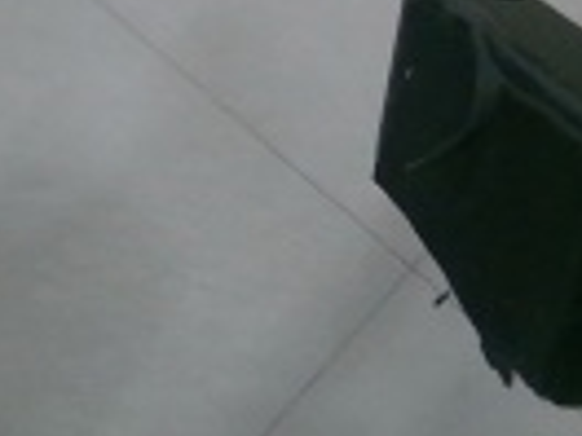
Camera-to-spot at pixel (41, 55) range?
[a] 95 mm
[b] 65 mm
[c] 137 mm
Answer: c
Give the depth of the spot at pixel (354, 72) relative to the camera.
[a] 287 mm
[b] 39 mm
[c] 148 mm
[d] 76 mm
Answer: c
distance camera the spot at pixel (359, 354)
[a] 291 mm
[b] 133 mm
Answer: b
